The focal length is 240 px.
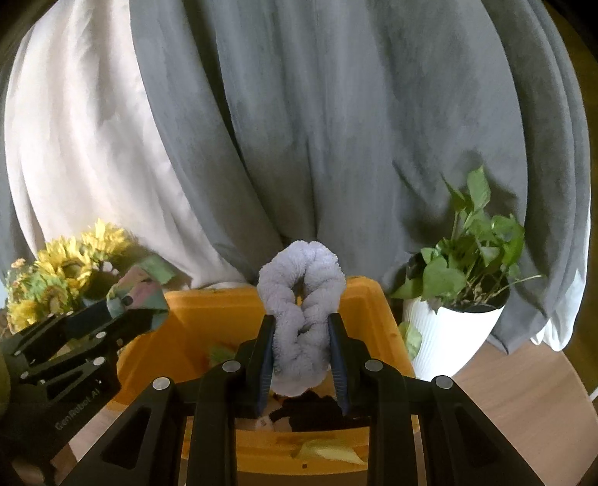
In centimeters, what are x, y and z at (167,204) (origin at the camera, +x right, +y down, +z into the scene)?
(-21.7, -6.6, 34.8)

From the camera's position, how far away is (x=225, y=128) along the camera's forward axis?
0.253m

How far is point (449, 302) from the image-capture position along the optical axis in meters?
0.196

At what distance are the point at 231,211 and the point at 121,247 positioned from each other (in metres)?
0.182

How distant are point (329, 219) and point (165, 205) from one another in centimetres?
26.3

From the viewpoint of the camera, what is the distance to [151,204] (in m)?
0.317

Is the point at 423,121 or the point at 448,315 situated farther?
the point at 423,121

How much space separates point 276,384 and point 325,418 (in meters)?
0.155

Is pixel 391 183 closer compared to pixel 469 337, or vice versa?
pixel 469 337

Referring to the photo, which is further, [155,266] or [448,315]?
[155,266]

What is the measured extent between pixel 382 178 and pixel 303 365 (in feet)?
0.760

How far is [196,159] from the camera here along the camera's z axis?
269 millimetres

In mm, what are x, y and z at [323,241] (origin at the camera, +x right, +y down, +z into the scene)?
(34, -2, 335)

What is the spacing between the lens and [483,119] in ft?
0.627

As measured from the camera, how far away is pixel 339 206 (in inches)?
11.00

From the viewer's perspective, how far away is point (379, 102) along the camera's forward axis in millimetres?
218

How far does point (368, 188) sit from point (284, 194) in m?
0.113

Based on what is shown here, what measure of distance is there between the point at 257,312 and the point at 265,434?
0.554 feet

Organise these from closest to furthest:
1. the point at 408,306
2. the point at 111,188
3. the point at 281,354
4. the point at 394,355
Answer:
the point at 281,354, the point at 394,355, the point at 408,306, the point at 111,188

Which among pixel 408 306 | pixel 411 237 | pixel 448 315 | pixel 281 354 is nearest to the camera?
pixel 281 354

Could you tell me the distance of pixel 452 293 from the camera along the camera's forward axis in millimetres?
186

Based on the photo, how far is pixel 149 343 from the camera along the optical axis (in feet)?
0.729

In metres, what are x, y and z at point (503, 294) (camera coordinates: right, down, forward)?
(0.236, 0.054, 0.194)
